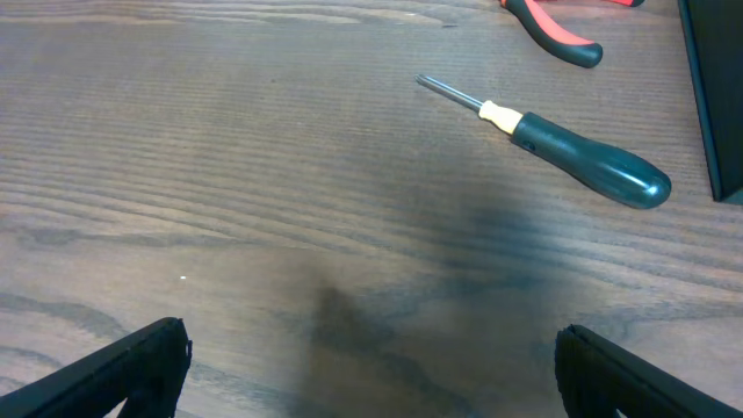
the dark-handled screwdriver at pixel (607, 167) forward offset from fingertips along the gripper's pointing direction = 100 millimetres
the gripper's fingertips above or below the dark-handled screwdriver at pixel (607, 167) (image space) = Below
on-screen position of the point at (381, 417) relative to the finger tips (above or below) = Below
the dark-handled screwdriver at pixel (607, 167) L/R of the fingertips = Right
